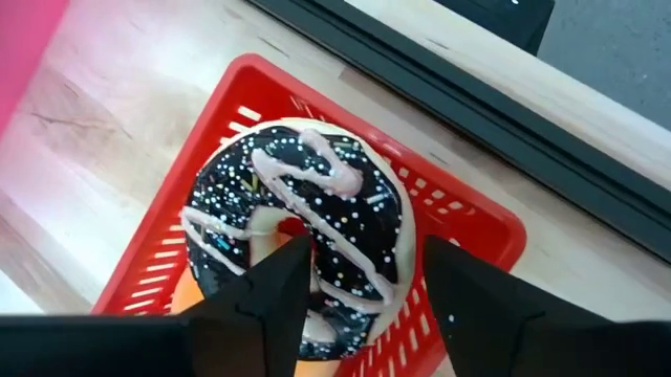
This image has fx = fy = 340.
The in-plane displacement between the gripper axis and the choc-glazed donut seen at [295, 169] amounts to 2 cm to the left and 3 cm up.
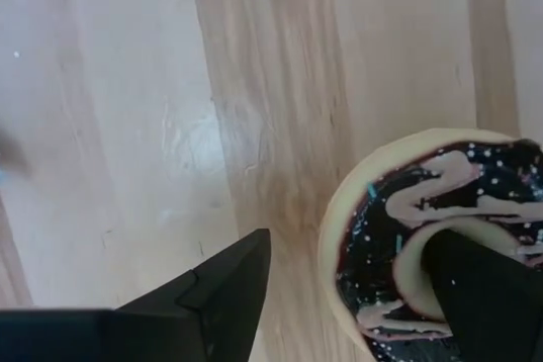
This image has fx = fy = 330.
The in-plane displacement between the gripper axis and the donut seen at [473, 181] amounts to 3 cm to the right and 3 cm up.
